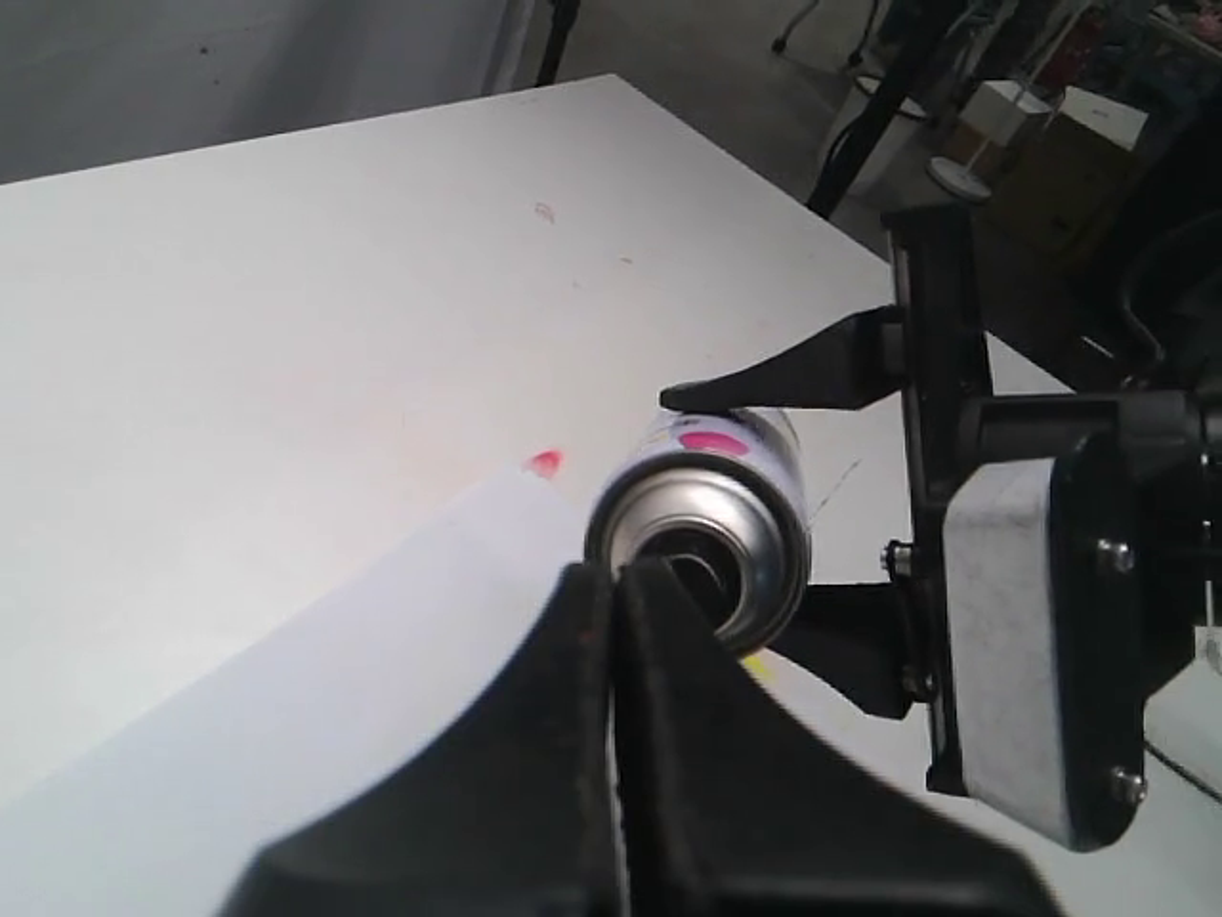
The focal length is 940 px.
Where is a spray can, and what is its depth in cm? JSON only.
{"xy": [707, 497], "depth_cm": 25.1}
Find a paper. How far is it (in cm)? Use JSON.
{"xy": [149, 826], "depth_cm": 30.5}
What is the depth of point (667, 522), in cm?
25.2
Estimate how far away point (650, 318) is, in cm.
66.2
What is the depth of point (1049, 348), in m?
2.714
